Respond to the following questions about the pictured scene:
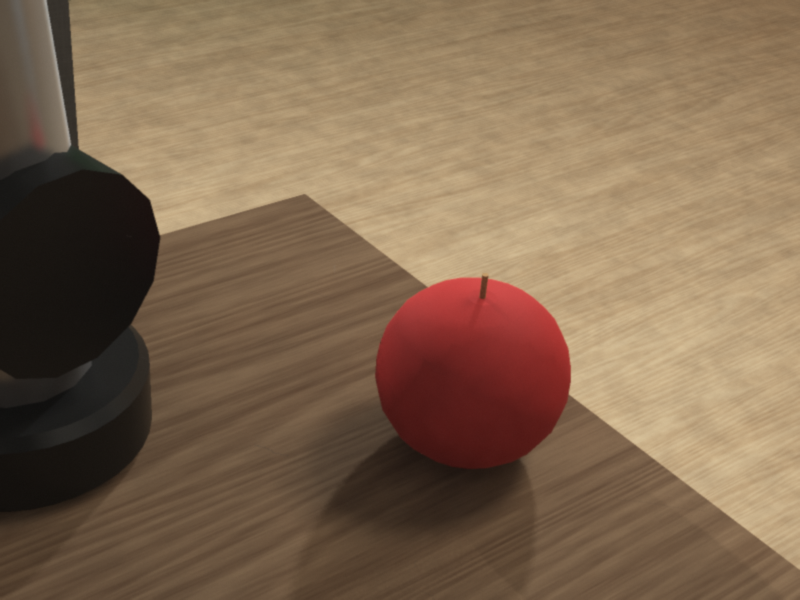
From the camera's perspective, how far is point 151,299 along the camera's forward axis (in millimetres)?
604

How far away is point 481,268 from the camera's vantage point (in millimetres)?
2217

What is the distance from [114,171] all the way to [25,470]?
11.3 centimetres

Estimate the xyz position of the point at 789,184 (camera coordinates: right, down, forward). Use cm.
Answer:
(76.6, -22.7, 256.4)

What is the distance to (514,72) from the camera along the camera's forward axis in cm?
293.0

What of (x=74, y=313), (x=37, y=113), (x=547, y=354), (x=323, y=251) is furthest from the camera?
(x=323, y=251)

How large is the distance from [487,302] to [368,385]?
3.56 inches

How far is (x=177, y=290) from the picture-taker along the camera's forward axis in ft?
2.008

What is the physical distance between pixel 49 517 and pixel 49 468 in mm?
21

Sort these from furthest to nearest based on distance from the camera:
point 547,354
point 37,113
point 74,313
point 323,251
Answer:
point 323,251, point 547,354, point 74,313, point 37,113

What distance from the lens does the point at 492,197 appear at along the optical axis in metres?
2.431

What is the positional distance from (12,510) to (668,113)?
8.147 feet

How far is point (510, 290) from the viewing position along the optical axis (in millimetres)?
504

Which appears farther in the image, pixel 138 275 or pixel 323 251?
pixel 323 251

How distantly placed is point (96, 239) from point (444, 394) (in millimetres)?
136

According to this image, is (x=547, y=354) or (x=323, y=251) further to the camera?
(x=323, y=251)

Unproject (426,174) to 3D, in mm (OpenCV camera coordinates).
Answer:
(51, -240, 2489)

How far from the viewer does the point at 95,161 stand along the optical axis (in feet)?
1.474

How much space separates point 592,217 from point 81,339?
1.993 m

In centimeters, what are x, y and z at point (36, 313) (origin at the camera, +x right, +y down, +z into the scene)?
(-12.3, 0.5, 44.2)

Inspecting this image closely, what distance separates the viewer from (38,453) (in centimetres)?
46.5

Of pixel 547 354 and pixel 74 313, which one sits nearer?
pixel 74 313

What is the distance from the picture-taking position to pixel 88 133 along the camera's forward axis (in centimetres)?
252.9
